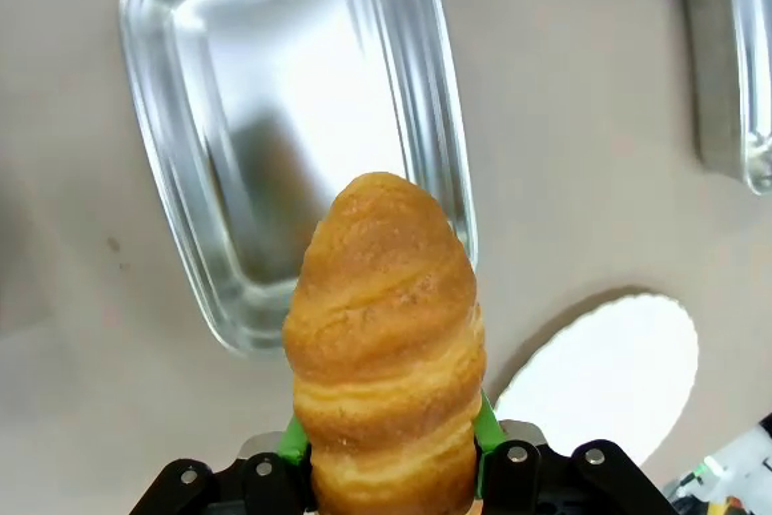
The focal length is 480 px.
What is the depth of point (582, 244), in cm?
29.6
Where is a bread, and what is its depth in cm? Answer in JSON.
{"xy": [389, 357], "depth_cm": 10.5}
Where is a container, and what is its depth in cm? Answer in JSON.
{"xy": [278, 116], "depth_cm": 22.8}
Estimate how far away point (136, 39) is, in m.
0.162
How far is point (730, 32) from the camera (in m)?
0.210
